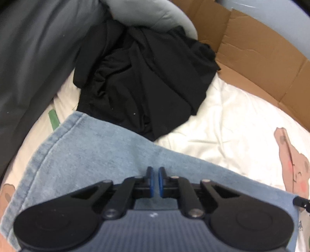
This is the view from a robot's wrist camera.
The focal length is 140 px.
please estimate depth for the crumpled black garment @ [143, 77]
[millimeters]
About 218 millimetres
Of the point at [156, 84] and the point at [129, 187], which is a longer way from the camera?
The point at [156, 84]
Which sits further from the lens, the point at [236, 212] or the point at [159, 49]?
The point at [159, 49]
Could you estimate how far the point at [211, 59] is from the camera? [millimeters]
About 245 millimetres
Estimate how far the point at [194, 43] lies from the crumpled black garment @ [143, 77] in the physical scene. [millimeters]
About 128 millimetres
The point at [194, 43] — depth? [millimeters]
About 227 millimetres
